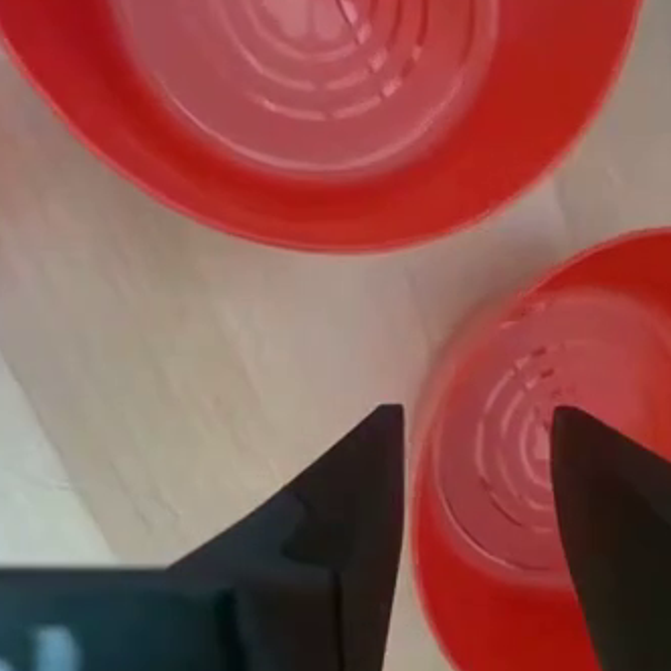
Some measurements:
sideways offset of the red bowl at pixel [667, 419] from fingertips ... Right 0.060 m
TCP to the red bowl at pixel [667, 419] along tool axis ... 0.074 m
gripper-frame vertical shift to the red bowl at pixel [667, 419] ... Down 0.033 m
